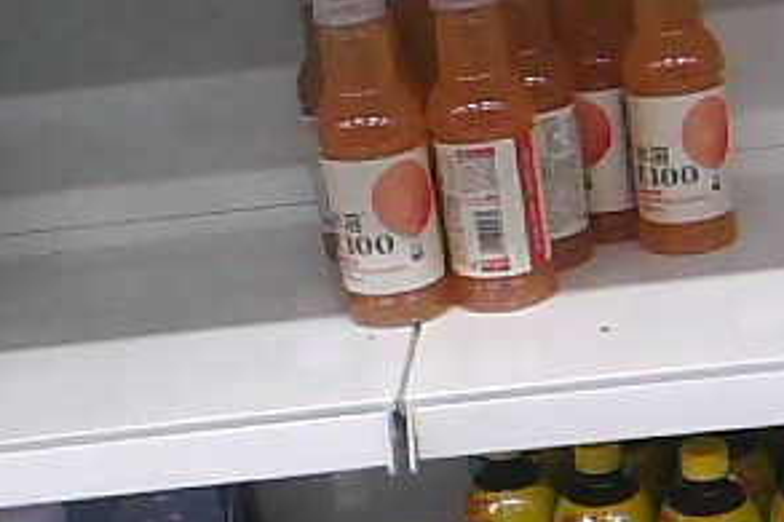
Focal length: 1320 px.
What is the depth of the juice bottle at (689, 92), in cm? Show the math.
True span ≈ 6.1 cm
Edges: (626, 99), (724, 89)
Span in pixels = √((724 - 626)² + (99 - 89)²) = 99 px
Distance = focal length × true span / span in pixels = 1320 × 6.1 / 99 = 81.3 cm
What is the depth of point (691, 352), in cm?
71.4
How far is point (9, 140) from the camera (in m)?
0.994
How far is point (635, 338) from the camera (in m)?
0.737
